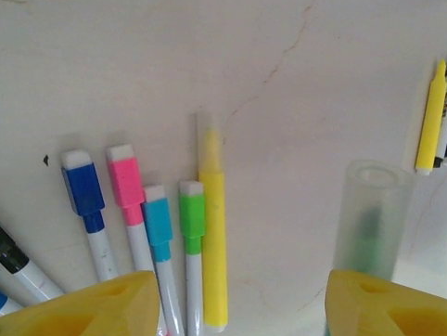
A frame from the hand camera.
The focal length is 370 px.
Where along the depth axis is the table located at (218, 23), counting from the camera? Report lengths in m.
It's about 0.217 meters away.
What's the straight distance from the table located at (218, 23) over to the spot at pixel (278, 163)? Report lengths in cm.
About 10.2 centimeters apart.
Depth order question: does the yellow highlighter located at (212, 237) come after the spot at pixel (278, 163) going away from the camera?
No
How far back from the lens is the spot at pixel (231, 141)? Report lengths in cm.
It's roughly 23.1 centimeters from the lens.
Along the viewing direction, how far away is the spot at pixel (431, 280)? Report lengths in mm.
Depth: 411 millimeters.
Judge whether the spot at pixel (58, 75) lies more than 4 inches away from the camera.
Yes
